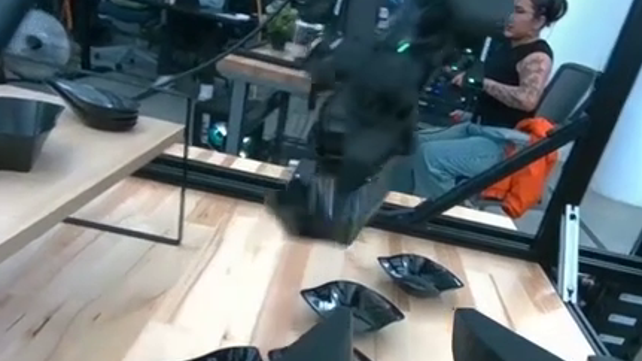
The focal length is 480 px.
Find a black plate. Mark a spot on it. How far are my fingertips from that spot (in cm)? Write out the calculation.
Where the fingertips would meet: at (406, 334), depth ~ 11.0 cm
Black plate: at (420, 275), depth ~ 61.6 cm
Forward = object depth - fingertip depth = 61.6 - 11.0 = 50.6 cm
Right of the fingertips ~ 6.5 cm
Down from the fingertips ~ 1.3 cm
Total distance = sqrt(forward**2 + right**2 + down**2) = sqrt(50.6**2 + 6.5**2 + 1.3**2) = 51.0 cm
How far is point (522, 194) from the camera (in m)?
2.189
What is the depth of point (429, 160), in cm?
228.4
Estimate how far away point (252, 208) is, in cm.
73.2
